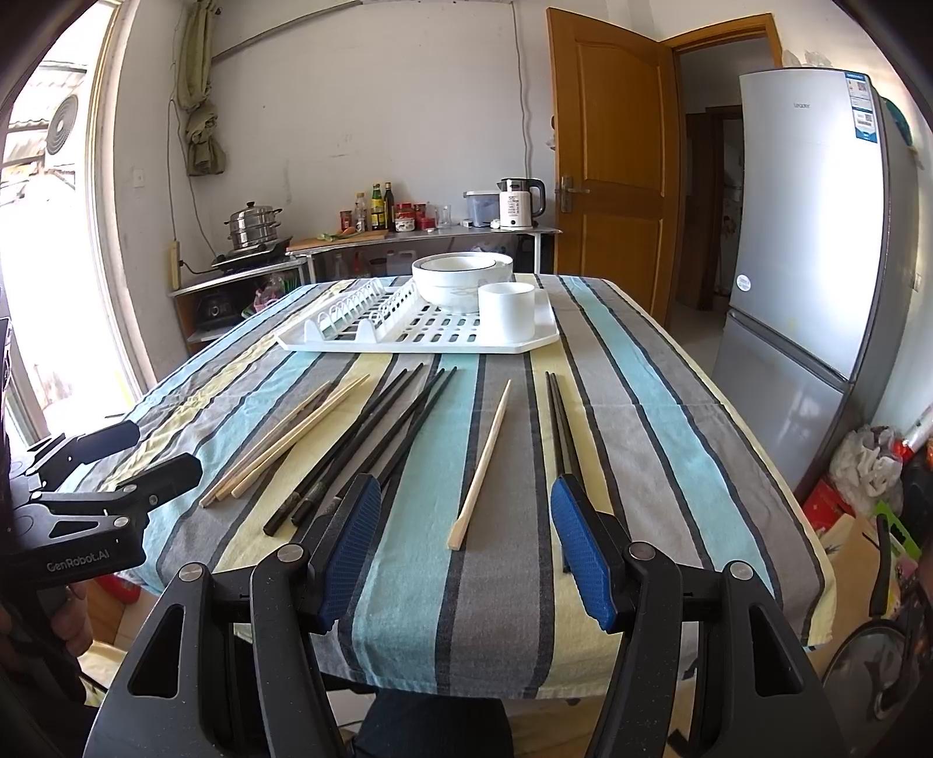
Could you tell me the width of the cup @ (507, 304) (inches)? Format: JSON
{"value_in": 2.5}
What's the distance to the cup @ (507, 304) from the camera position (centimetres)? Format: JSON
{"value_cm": 39.6}
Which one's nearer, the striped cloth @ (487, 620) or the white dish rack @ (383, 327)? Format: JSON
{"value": "striped cloth"}
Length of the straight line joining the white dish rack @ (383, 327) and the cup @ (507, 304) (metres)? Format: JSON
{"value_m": 0.170}
